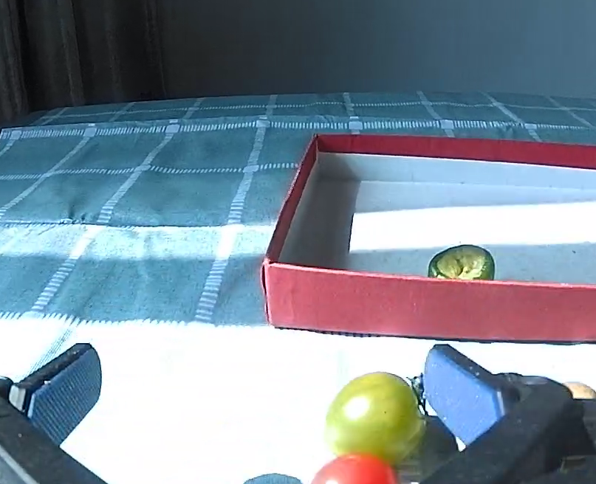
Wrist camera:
At which pixel can you see a green tomato, and how far away, in inches?
Answer: (375, 417), 7 inches
Check whether pixel (156, 1) lies at a greater depth than pixel (253, 173). Return a boolean.
Answer: true
depth of pixel (87, 426)
Give it in inches. Just the number.
Answer: 8
